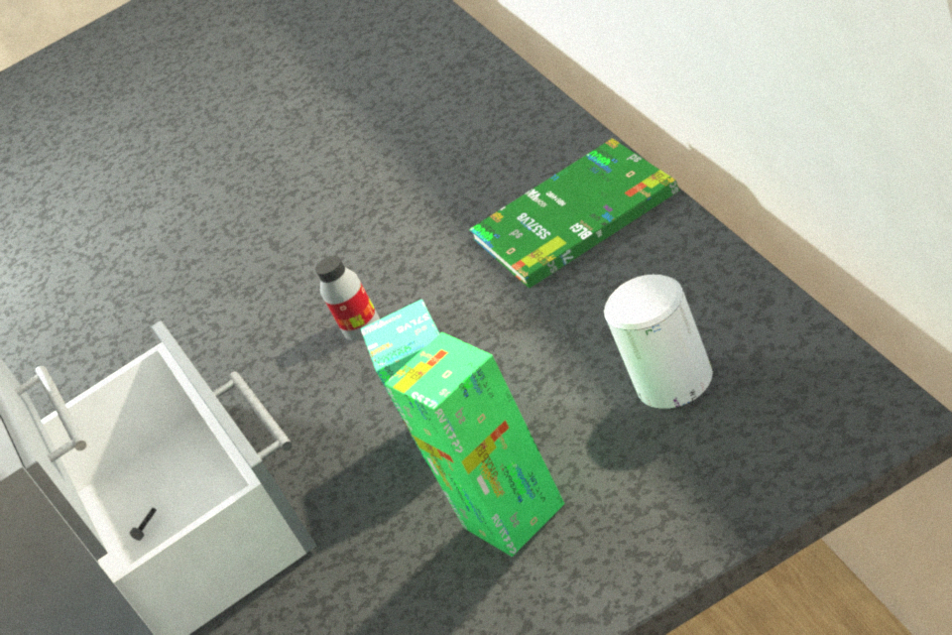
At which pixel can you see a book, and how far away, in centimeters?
(573, 211), 170.7 centimeters

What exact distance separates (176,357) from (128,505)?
17.4 cm

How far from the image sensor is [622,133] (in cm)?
202.4

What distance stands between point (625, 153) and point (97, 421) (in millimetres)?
660

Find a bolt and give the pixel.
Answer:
(138,531)

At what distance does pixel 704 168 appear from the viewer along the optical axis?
69.92 inches

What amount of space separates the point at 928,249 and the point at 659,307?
23.7cm

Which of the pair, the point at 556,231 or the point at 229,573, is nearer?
the point at 229,573

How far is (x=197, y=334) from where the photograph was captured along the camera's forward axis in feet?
6.000

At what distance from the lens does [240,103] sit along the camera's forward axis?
2.258 m

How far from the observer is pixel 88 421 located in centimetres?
163.3

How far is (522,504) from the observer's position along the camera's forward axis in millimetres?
1354

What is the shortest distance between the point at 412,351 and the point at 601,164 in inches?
17.58

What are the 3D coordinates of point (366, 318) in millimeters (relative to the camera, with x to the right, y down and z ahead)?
(-121, 2, 1689)

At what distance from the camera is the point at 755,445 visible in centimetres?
135.8

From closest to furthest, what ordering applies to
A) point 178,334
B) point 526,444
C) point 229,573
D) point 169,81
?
1. point 526,444
2. point 229,573
3. point 178,334
4. point 169,81

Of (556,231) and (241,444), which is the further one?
(556,231)

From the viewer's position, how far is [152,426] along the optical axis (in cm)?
167.2

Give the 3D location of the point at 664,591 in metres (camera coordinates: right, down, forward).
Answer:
(0.157, 0.228, 1.271)
